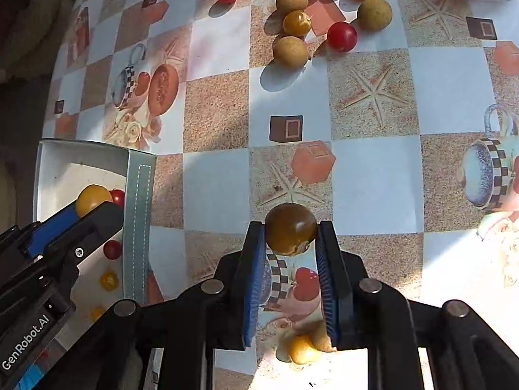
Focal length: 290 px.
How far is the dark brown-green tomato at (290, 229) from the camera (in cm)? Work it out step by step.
True span ~ 2.3 cm
Edge pixels: (290, 202), (290, 256)
Span in the image = 256 - 202 = 54 px
Depth = focal length * true span / span in the image = 290 * 2.3 / 54 = 12.4 cm
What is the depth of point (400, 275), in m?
0.18
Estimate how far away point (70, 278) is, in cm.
9.9
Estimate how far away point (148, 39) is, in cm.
27.6
